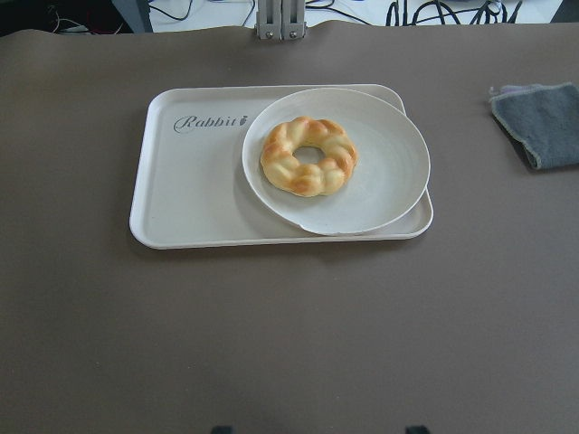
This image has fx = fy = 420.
Depth check: is the surface at (497, 358) in front of the surface at (23, 87) from the camera's point of view? yep
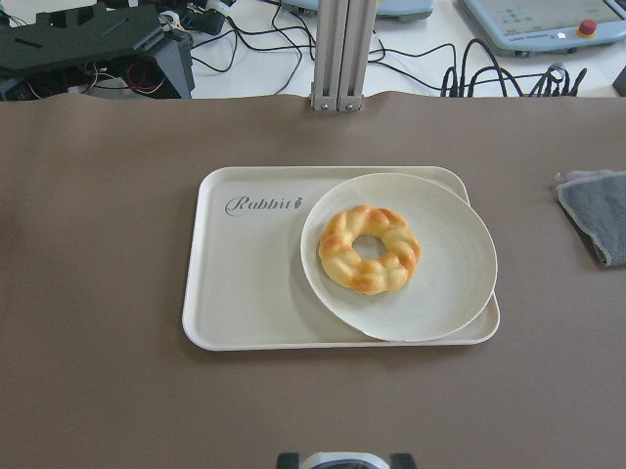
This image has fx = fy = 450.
Depth check: is the surface at (38, 440) in front of the surface at (543, 182) from the camera's point of view? yep
